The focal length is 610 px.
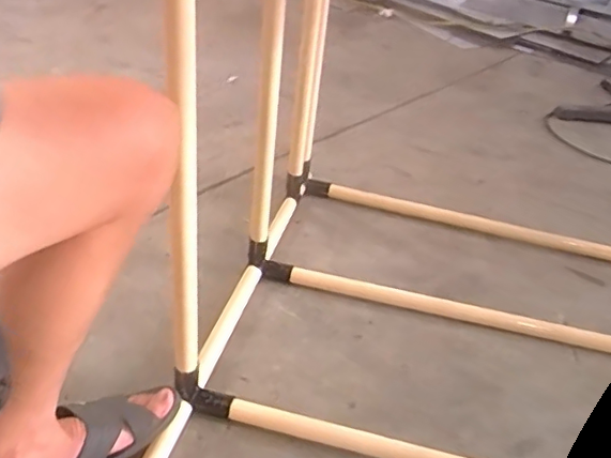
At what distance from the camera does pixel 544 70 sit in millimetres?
2149

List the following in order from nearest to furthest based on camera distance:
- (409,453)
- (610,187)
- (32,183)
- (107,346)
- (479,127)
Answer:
(32,183) → (409,453) → (107,346) → (610,187) → (479,127)

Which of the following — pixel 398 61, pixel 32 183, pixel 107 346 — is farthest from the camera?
pixel 398 61

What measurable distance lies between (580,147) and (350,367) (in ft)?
3.488

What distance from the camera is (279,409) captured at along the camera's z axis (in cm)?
81.1

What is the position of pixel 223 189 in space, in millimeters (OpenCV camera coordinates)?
(-176, -84, 1302)

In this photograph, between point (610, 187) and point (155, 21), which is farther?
point (155, 21)

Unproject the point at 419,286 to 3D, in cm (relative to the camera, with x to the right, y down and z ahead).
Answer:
(19.9, 9.9, 104.8)

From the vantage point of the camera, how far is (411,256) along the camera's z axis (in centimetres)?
114.9

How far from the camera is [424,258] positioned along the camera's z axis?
3.775 ft

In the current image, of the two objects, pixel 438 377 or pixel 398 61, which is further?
pixel 398 61

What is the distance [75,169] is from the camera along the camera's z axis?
0.447 meters

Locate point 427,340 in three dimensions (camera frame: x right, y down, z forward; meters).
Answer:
(0.194, 0.178, 0.960)

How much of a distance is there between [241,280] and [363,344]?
0.232m

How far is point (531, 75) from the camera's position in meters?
2.080

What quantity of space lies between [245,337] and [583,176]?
1.001m

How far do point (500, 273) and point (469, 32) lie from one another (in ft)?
5.064

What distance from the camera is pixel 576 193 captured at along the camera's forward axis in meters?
1.437

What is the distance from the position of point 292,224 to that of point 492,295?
1.320 feet

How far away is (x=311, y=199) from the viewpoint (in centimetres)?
125.7

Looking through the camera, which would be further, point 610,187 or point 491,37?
point 491,37

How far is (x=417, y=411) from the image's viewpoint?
0.846 m

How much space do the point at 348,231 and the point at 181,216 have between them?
0.620 metres
